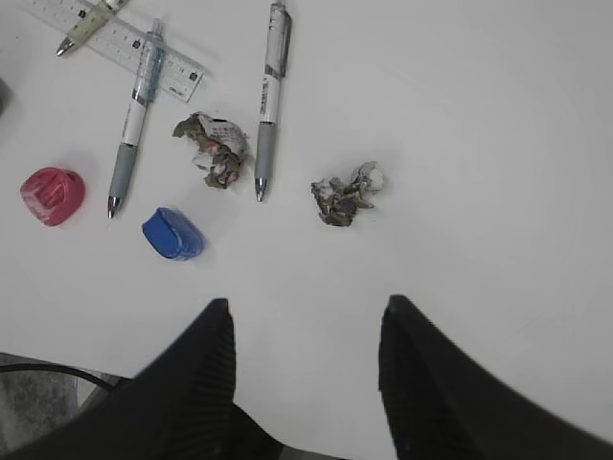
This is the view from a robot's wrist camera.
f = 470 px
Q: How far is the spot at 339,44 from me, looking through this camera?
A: 33.1cm
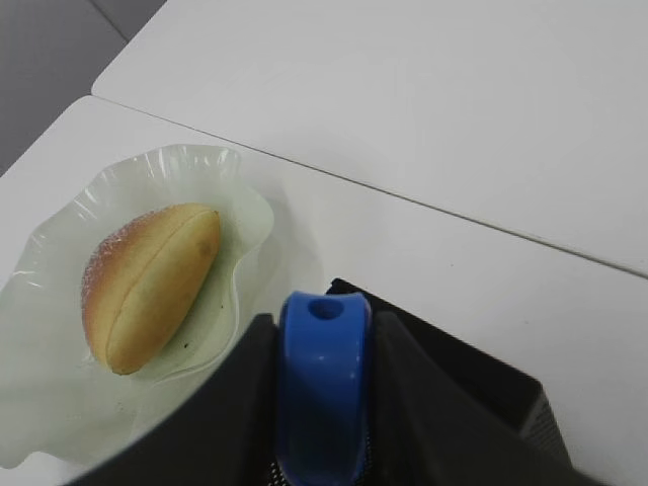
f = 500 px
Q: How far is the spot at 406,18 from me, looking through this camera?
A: 42.4cm
